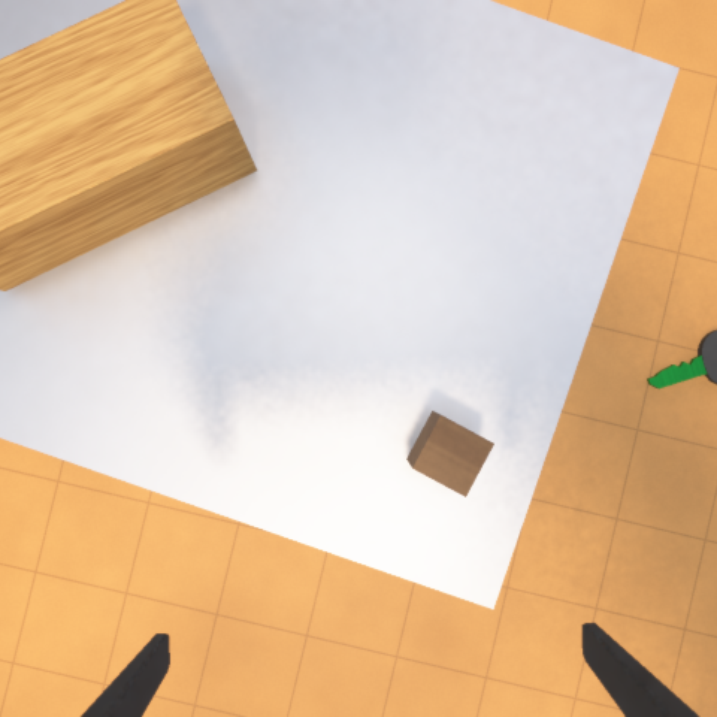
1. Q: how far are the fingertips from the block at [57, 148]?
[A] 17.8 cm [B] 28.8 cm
A
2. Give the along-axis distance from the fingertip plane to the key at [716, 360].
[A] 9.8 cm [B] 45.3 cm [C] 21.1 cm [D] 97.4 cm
A
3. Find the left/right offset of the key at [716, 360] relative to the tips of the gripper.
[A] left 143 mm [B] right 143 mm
B
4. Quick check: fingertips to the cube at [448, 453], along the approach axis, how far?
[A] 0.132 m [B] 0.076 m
B
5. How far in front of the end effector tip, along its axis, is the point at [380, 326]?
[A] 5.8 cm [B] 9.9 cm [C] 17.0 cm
B
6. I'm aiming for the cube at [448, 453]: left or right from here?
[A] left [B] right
B
